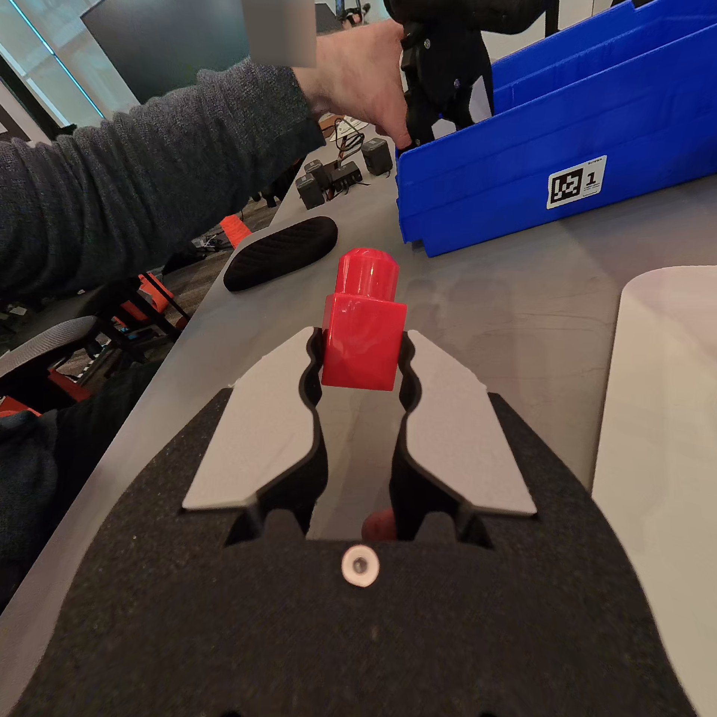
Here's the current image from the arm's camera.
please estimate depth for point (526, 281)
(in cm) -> Estimated at 24.3 centimeters.
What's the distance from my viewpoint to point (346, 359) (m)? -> It's 0.124 meters away.
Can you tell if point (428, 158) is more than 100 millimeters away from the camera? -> Yes
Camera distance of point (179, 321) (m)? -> About 2.290 meters.
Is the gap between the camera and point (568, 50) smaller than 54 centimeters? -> Yes
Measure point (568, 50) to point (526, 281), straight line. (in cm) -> They're about 30.2 centimeters apart.
